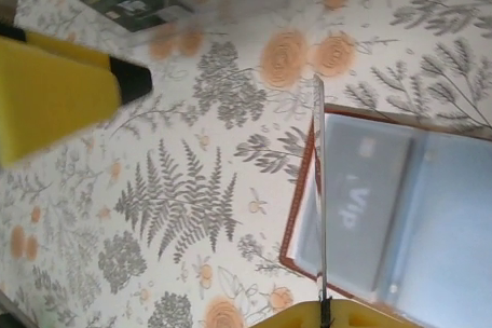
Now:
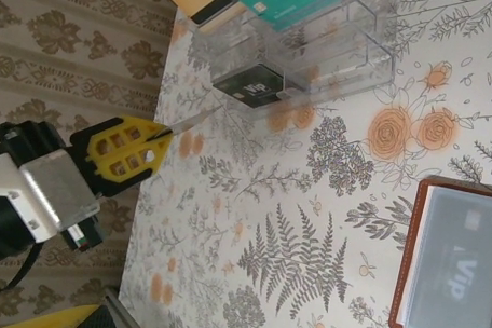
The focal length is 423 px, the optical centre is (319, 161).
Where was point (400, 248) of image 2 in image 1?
[292, 181]
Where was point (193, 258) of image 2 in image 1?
[62, 205]
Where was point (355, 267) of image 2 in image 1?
[245, 203]
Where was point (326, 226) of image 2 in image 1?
[214, 161]
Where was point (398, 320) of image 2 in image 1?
[289, 255]
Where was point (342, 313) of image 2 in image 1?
[230, 252]
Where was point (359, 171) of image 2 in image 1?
[251, 100]
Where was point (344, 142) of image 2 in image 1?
[235, 70]
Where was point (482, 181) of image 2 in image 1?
[378, 108]
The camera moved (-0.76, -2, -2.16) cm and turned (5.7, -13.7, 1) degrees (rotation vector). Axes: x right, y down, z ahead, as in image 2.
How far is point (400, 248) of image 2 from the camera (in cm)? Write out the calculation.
Same point in image 1: (292, 181)
Lens distortion: small
Without the rotation = (292, 181) rotated by (-5.7, 13.7, -1) degrees = (395, 224)
Shift in y = 224 - 248 = -24 px
Pixels from centre = 224 - 161 = 63 px
Depth = (focal length * move down - pixels from centre * move ahead) / shift = (423 * (-2) - 63 * (-2.16)) / (-24) = (-846 - (-136.08)) / (-24) = -709.92 / (-24) = 29.6 cm
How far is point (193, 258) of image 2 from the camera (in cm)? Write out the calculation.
Same point in image 1: (62, 205)
Lens distortion: small
Without the rotation = (62, 205) rotated by (-5.7, 13.7, -1) degrees = (183, 245)
Shift in y = 245 - 258 = -13 px
Pixels from centre = 245 - 161 = 84 px
Depth = (focal length * move down - pixels from centre * move ahead) / shift = (423 * (-2) - 84 * (-2.16)) / (-13) = (-846 - (-181.44)) / (-13) = -664.56 / (-13) = 51.1 cm
